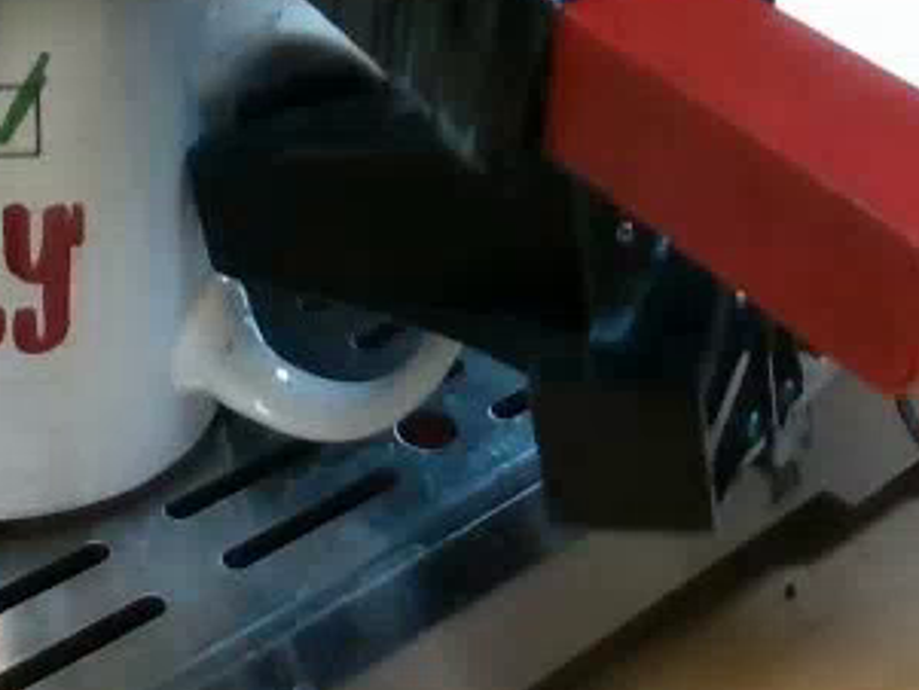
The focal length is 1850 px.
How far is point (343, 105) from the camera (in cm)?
26.7
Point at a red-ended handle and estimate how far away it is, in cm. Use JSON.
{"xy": [883, 221], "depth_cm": 15.0}
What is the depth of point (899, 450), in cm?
39.4
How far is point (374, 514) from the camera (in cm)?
31.5
